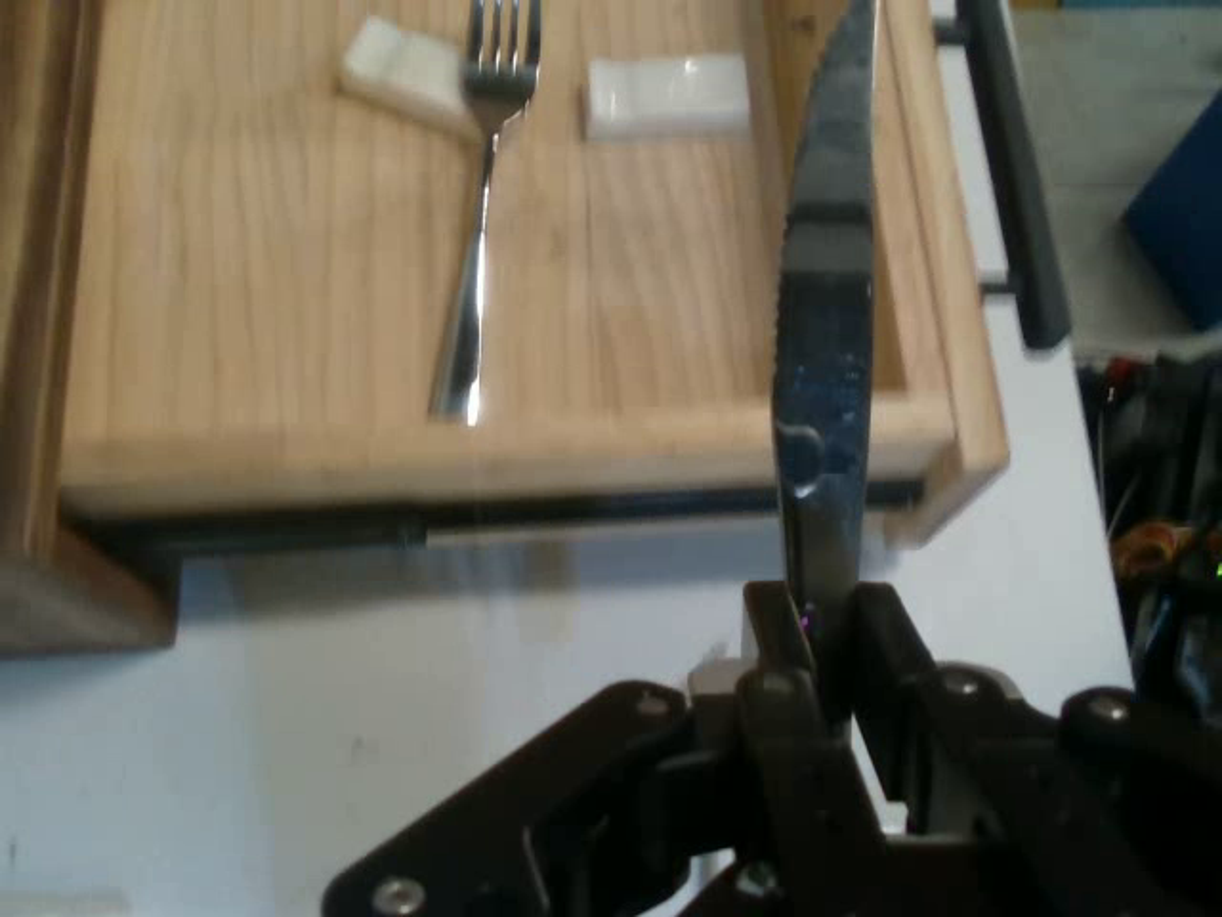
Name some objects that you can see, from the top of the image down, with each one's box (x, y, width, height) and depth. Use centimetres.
1. silver fork: [432, 0, 110, 426], 52.0 cm
2. wooden drawer: [0, 0, 1008, 541], 50.1 cm
3. wooden drawer: [0, 2, 174, 651], 38.5 cm
4. white block: [340, 17, 139, 121], 52.4 cm
5. white block: [588, 53, 162, 86], 53.0 cm

